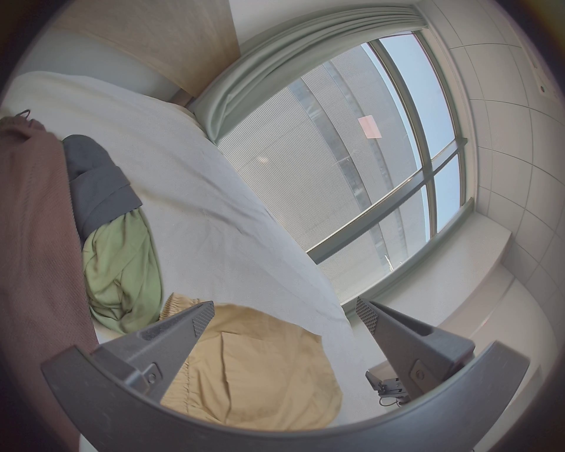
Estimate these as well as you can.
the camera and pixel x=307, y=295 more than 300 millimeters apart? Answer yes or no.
Yes
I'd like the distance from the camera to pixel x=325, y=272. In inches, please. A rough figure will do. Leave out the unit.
62
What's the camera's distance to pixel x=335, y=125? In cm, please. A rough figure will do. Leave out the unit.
102
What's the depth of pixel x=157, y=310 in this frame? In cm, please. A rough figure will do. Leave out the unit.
13
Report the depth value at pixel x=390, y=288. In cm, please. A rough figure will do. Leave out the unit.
162
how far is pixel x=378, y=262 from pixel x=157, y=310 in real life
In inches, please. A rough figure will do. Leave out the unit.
80
